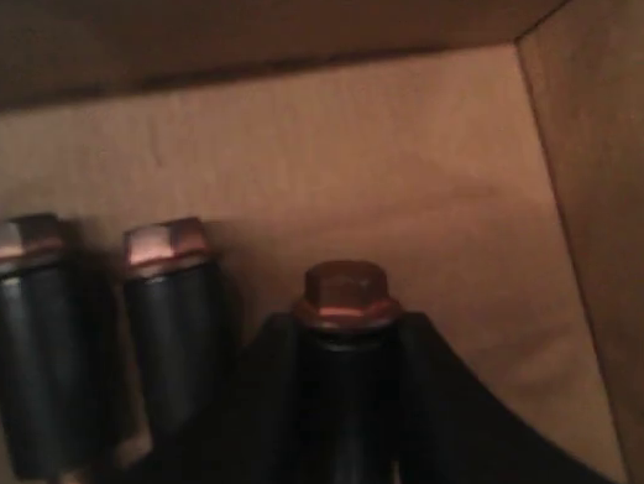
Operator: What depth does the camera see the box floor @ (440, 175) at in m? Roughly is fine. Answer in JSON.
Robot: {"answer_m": 0.14}
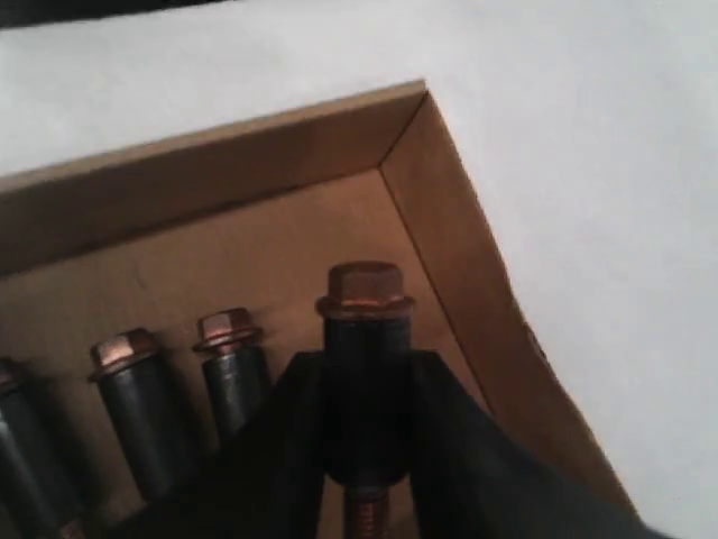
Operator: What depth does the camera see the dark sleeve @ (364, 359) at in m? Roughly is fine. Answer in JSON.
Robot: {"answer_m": 0.10}
